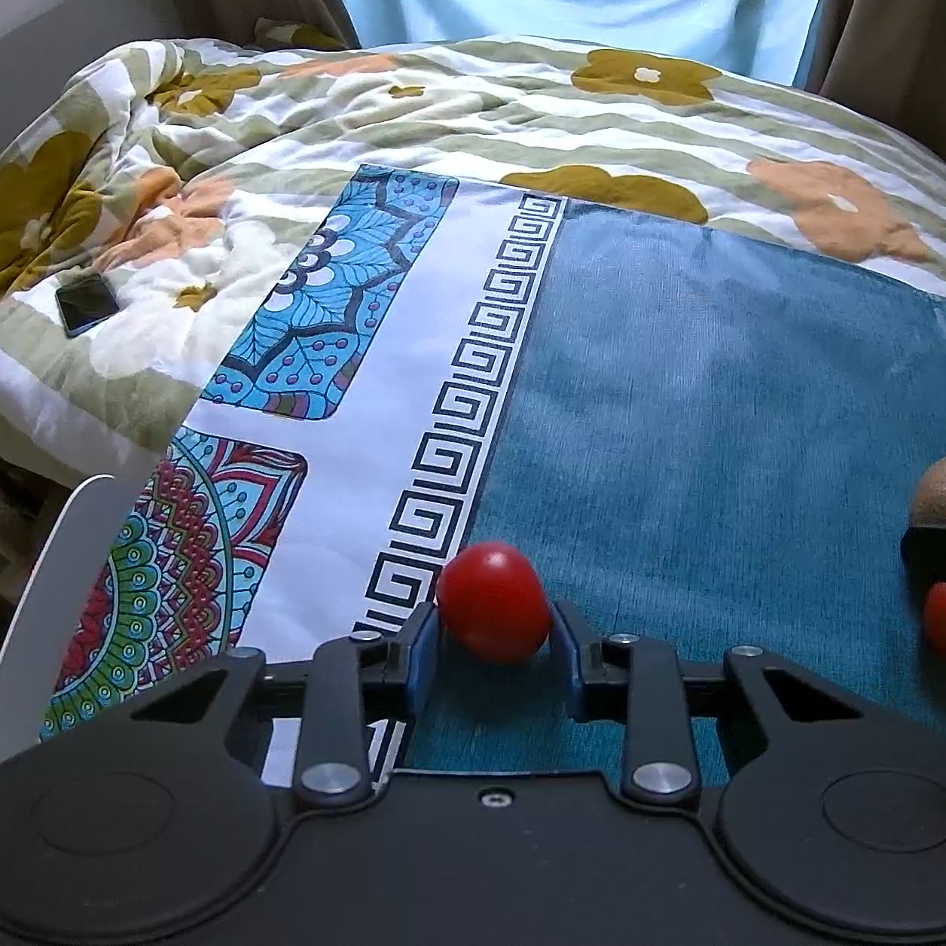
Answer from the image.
Q1. Pick the nearer of the dark phone near [86, 304] and the teal cloth near [695, 419].
[1] the dark phone
[2] the teal cloth
A1. [2]

Q2. i wonder if the small red tomato near [493, 602] is wider than 2 cm
[1] Yes
[2] No
A2. [1]

Q3. Checking: how far is the small red tomato near [493, 602] from the dark phone near [86, 304]?
[1] 444.2 cm
[2] 242.4 cm
[3] 132.3 cm
[4] 72.2 cm
A3. [4]

